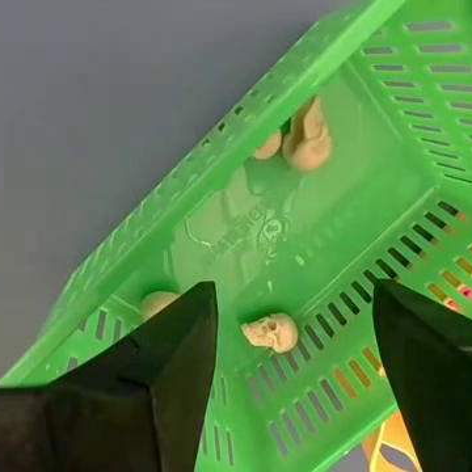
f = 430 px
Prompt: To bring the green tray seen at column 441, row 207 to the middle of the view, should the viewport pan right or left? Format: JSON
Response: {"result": "right"}

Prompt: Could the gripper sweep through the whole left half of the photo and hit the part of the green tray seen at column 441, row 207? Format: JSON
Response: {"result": "no"}

